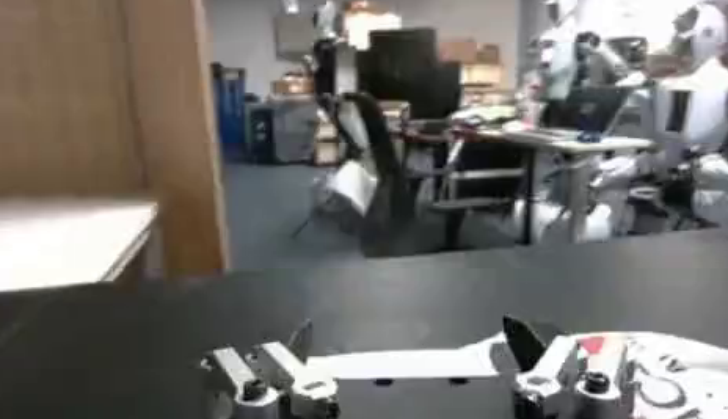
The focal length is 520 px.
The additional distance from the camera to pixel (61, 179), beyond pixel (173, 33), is 0.31m.
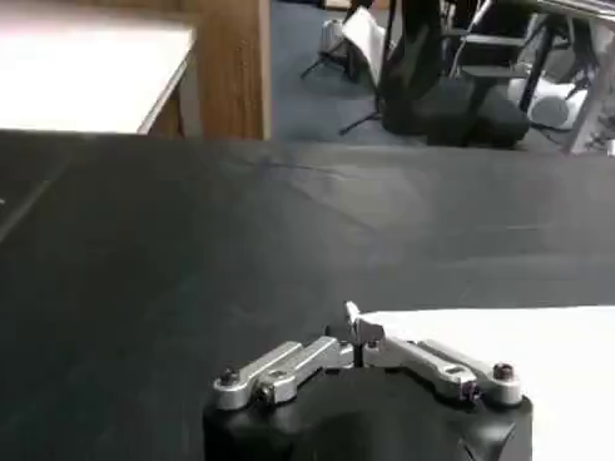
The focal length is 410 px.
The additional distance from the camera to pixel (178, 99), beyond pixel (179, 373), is 0.73m.
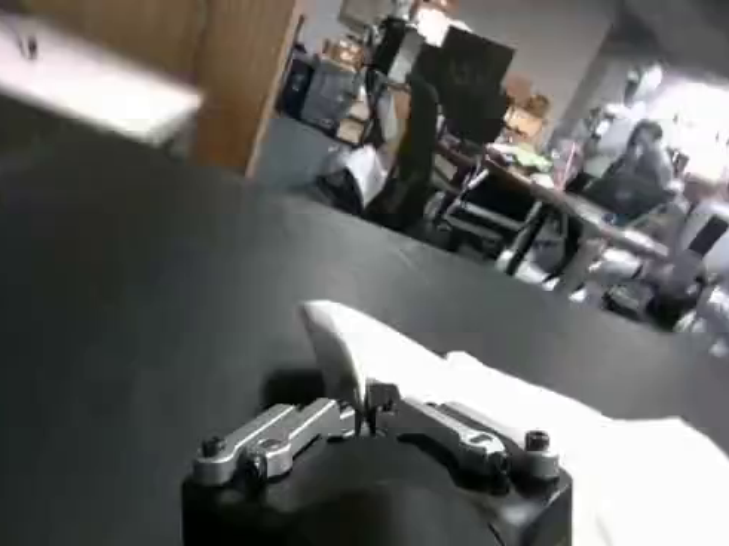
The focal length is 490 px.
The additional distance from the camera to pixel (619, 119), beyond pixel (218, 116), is 1.79m.
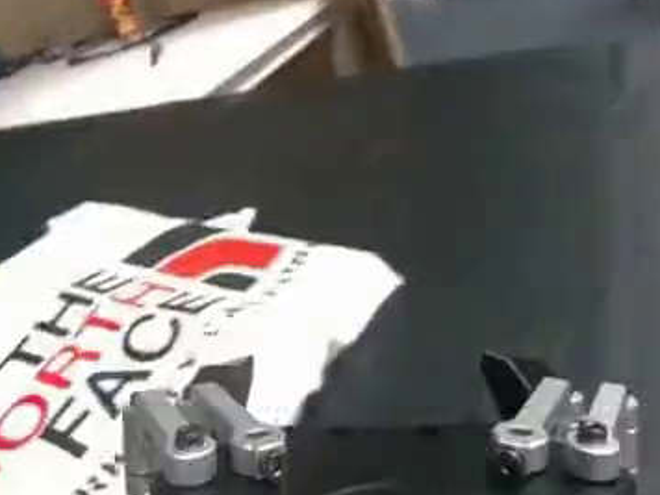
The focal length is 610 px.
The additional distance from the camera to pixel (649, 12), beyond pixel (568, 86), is 2.41m.
